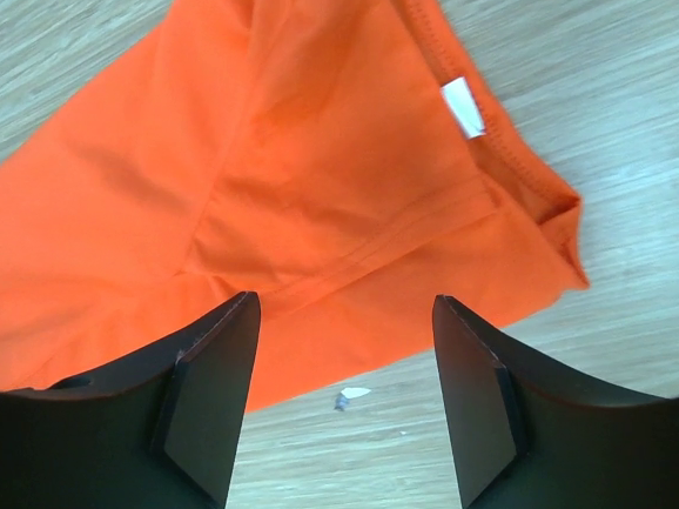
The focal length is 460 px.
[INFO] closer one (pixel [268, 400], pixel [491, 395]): pixel [491, 395]
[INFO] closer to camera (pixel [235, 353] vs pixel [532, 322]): pixel [235, 353]
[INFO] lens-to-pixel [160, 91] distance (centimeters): 25.6
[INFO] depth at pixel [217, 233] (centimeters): 26.6
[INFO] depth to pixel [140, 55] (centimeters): 25.5
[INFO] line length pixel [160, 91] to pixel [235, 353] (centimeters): 19.2
